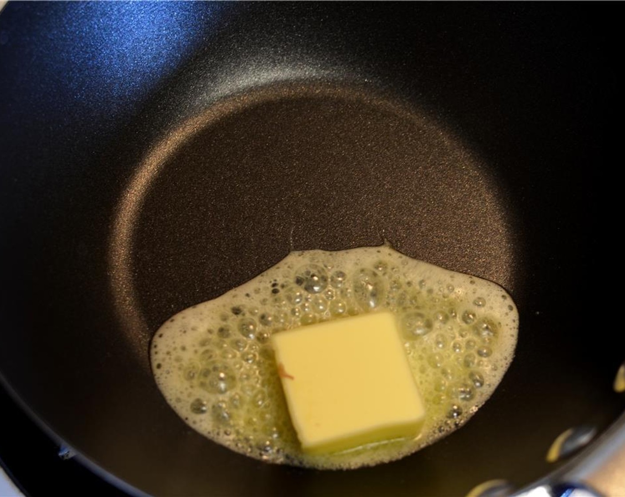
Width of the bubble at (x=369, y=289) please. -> The bubble at (x=369, y=289): about 0.009 metres.
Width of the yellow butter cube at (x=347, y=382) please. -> The yellow butter cube at (x=347, y=382): about 0.043 metres.
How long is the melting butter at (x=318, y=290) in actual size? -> I make the melting butter at (x=318, y=290) about 0.105 metres.
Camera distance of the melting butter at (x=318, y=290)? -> That's 0.273 metres.
